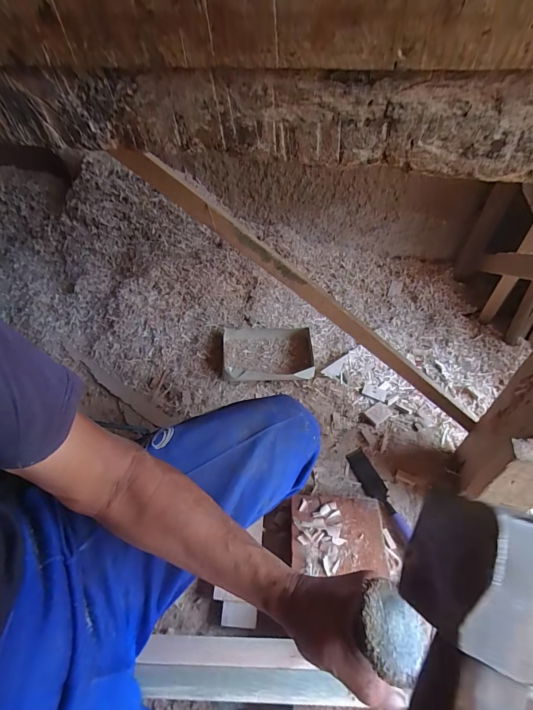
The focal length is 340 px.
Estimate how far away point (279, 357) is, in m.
0.82
